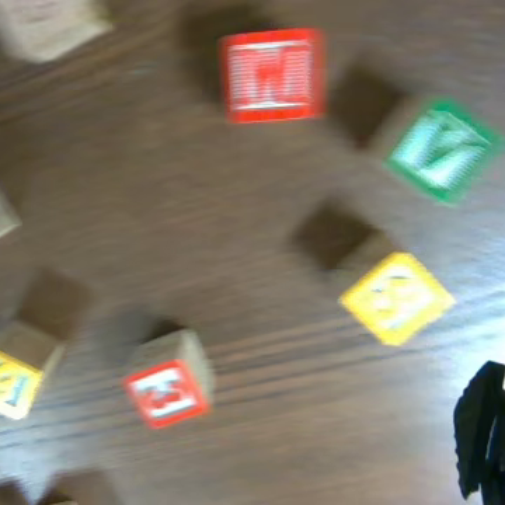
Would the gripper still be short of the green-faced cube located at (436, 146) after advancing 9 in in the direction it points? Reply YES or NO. NO
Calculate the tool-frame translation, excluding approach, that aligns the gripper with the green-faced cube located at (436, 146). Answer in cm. right: 8.6 cm, then up: 3.8 cm
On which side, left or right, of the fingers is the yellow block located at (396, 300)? right
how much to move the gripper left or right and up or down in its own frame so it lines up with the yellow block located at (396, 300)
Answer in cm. right: 8.0 cm, then down: 2.3 cm
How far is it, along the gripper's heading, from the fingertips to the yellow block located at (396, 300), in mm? 88 mm
